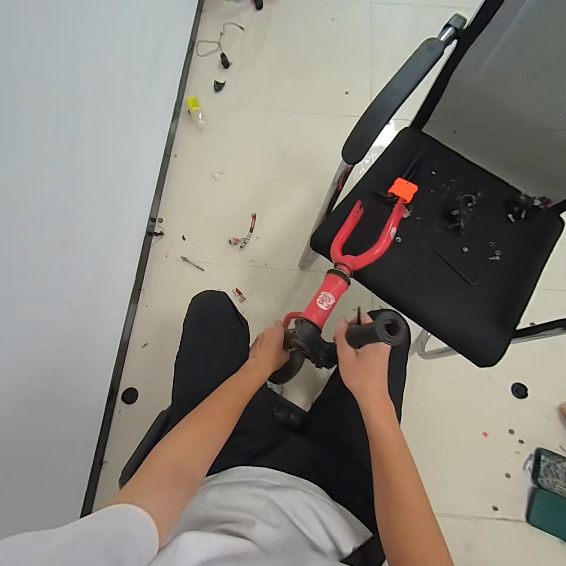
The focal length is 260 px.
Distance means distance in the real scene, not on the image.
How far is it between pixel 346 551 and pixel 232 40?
1.917 meters

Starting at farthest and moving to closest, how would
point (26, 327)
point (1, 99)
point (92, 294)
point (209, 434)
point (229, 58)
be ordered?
point (229, 58), point (92, 294), point (26, 327), point (1, 99), point (209, 434)

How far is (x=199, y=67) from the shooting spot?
128.8 centimetres

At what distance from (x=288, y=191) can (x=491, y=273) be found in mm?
813

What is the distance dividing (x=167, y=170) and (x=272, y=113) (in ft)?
1.821

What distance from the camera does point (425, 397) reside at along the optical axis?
0.952m

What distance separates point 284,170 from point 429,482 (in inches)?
51.41

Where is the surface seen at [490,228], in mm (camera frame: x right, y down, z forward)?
(499, -130, 627)

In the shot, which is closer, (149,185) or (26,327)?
(26,327)

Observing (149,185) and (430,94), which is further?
(149,185)

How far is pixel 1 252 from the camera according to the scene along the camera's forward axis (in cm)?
49.1

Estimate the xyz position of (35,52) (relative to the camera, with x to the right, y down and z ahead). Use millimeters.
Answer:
(-494, -460, 520)

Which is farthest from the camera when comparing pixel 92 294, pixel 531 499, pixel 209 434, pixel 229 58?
pixel 229 58

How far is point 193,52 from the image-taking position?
51.09 inches

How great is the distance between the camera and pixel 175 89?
1180 mm

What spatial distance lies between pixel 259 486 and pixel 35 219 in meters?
0.678

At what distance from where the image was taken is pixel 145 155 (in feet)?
3.177

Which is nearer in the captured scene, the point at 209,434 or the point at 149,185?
the point at 209,434

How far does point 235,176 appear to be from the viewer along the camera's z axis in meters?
1.135

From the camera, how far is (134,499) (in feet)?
0.831

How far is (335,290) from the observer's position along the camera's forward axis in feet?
1.566

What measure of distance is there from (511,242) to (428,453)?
751 millimetres

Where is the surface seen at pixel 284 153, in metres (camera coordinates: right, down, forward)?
(0.005, -0.584, 1.176)
